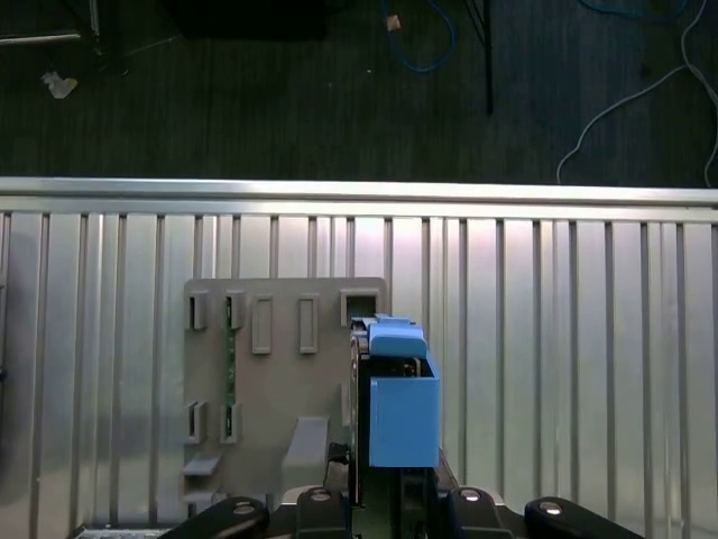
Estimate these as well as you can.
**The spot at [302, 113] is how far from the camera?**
I'd say 129.6 cm.

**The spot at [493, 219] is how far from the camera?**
I'd say 47.0 cm.

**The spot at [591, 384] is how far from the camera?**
I'd say 46.8 cm.

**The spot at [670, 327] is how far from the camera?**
I'd say 47.3 cm.

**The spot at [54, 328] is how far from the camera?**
I'd say 45.1 cm.

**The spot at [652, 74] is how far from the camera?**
I'd say 133.4 cm.

